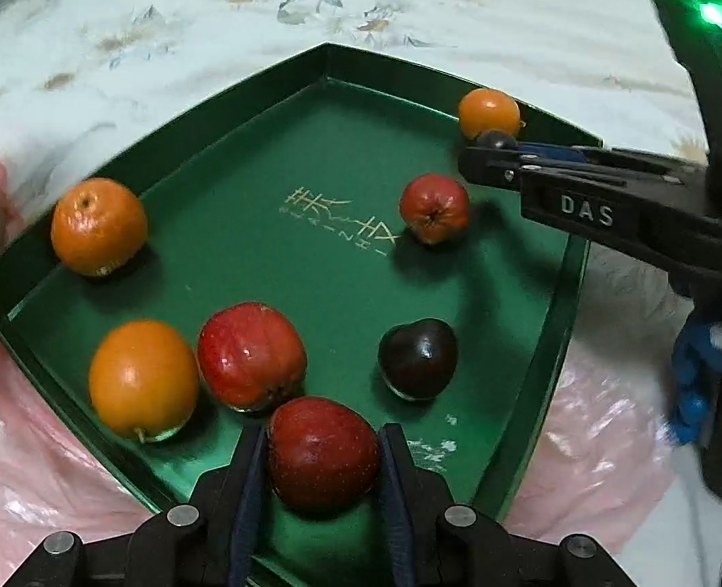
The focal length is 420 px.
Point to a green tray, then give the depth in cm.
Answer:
(193, 141), 22.1 cm

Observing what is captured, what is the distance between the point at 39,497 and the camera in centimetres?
9.6

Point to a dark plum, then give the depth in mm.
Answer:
[417,357], 129 mm

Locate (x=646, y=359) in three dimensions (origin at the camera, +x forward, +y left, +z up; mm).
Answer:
(163, -136, -27)

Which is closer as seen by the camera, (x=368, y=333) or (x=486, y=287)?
(x=368, y=333)

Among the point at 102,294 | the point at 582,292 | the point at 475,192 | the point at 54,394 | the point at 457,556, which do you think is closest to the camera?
the point at 457,556

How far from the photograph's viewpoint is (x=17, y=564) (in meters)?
0.077

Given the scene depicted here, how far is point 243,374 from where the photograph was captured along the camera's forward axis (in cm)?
11.6

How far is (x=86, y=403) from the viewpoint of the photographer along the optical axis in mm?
128

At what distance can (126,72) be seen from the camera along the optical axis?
293 mm

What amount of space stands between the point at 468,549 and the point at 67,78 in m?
0.460

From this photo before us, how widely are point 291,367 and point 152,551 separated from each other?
0.237 feet

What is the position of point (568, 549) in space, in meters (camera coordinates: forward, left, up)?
(0.063, -0.042, -0.048)

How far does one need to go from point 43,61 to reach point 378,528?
572mm

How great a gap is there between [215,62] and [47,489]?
331 millimetres

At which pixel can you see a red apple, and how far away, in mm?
[324, 463], 98 mm

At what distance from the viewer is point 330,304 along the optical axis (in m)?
0.167

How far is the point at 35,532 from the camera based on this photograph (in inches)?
3.41

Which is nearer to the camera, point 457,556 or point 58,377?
point 457,556

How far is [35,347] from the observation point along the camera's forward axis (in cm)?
13.9
